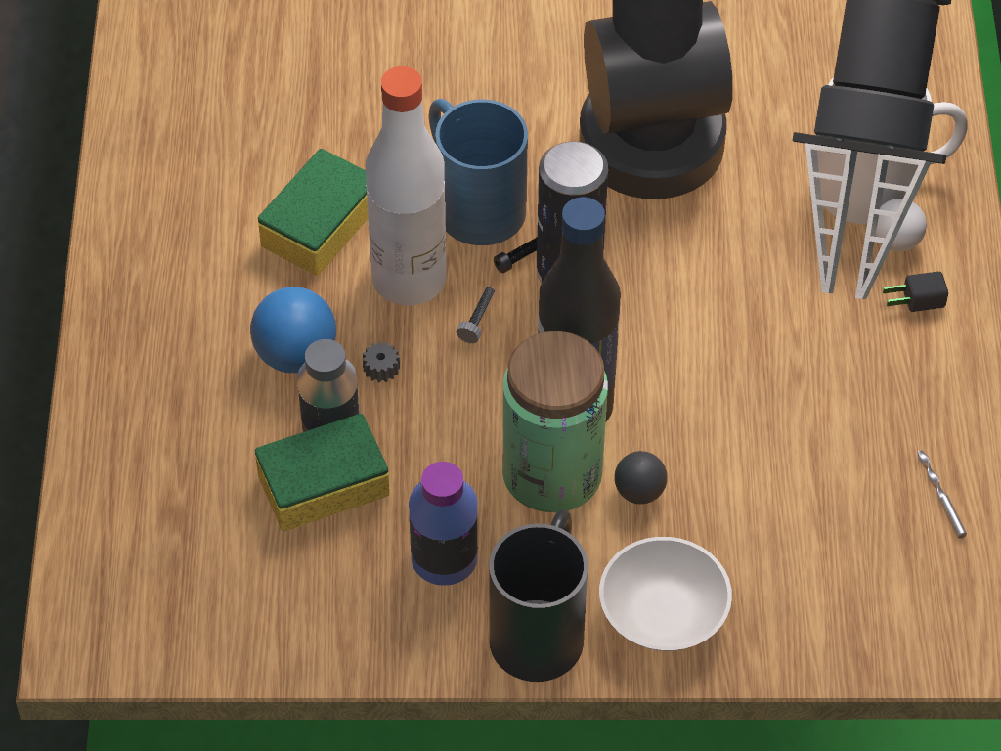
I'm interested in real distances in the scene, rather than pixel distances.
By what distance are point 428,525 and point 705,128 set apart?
469 millimetres

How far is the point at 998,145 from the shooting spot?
3.169 metres

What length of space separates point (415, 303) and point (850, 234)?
1.179 feet

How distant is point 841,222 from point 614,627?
0.383m

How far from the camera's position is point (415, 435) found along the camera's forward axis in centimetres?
206.8

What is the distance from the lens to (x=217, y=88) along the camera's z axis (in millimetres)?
2276

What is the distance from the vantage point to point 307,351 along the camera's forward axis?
6.569 ft

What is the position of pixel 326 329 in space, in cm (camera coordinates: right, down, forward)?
(-13.4, -3.6, 206.5)

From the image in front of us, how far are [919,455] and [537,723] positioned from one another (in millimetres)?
778

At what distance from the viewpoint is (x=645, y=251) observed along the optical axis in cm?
217.4

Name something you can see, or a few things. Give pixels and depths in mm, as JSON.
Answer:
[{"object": "jar", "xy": [553, 421], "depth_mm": 1929}, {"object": "bottle", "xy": [443, 525], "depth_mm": 1928}]

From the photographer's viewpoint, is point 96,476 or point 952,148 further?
point 952,148

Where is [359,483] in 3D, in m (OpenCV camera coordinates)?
(-0.105, 0.080, 2.005)

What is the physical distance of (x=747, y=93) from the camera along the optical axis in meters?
2.275

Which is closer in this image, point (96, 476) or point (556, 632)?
point (556, 632)

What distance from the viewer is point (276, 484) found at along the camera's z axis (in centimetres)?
199.6

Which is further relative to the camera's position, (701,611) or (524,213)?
(524,213)

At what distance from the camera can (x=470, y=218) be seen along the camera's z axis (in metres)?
2.151
